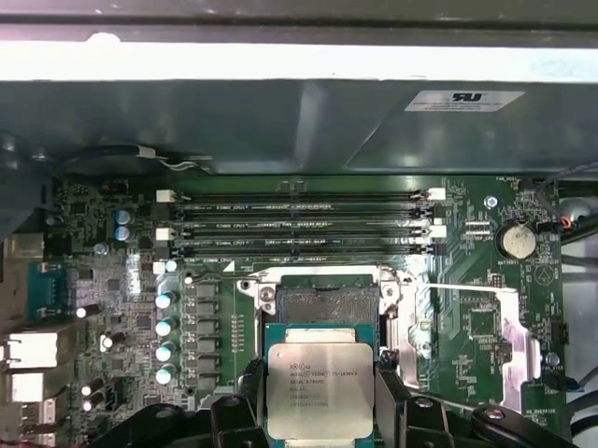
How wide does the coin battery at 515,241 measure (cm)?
about 2.4 centimeters

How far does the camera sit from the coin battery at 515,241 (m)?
about 0.215 meters

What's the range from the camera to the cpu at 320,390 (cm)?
about 14.9 centimeters

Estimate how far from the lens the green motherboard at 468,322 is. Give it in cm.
about 21.9 centimeters

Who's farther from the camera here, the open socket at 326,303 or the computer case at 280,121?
the open socket

